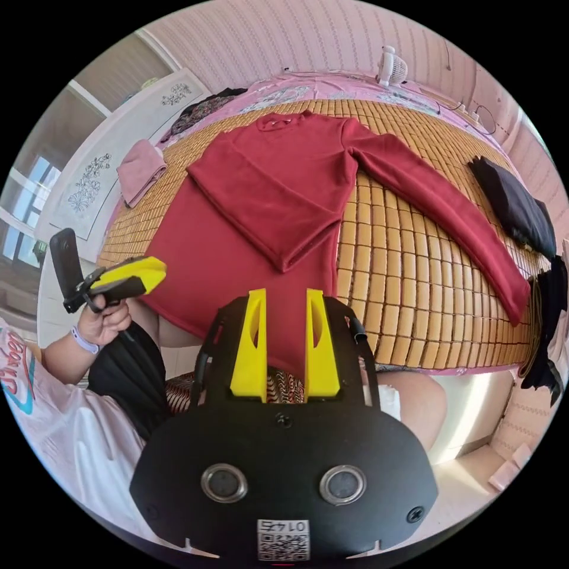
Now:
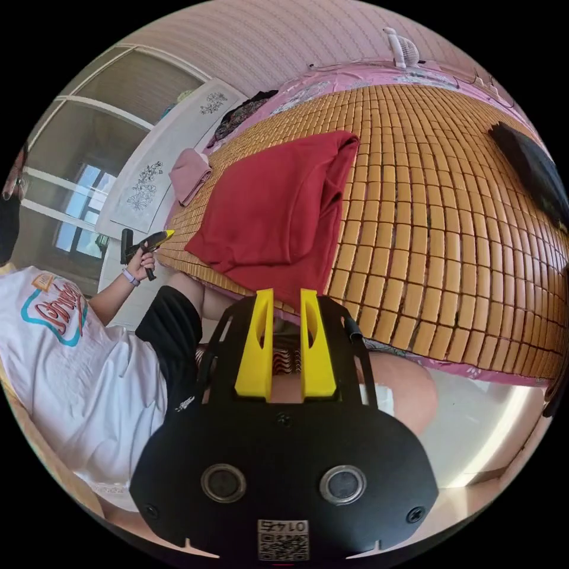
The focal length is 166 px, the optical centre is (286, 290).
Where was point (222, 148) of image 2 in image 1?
[180, 143]
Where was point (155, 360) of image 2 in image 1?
[130, 423]
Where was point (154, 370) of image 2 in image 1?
[135, 439]
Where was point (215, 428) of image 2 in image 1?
on the gripper
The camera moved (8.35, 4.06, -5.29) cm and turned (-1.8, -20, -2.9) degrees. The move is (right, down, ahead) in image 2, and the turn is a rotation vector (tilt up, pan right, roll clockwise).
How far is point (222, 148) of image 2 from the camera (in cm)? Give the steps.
Match in image 1: (180, 143)
Lens distortion: too large to triangulate
Depth ≈ 74.6 cm
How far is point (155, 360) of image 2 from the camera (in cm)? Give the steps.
Match in image 1: (130, 423)
Lens distortion: too large to triangulate
Depth ≈ 26.2 cm
